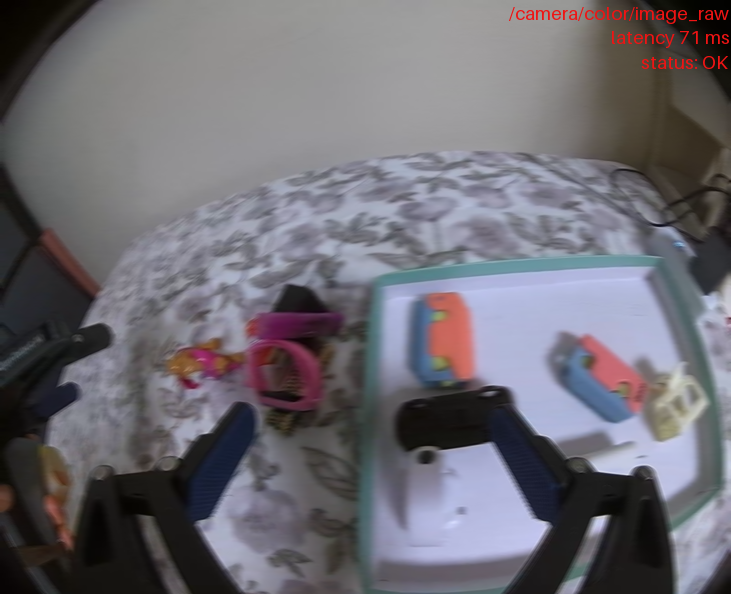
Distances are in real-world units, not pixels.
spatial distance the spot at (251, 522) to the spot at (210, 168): 24 in
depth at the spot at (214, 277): 13 in
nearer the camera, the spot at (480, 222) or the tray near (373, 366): The tray near (373, 366)
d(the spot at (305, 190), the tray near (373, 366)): 13 in
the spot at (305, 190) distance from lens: 16 in
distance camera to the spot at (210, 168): 18 in
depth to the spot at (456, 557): 5 in
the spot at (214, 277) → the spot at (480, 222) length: 14 in
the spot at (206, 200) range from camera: 21 in
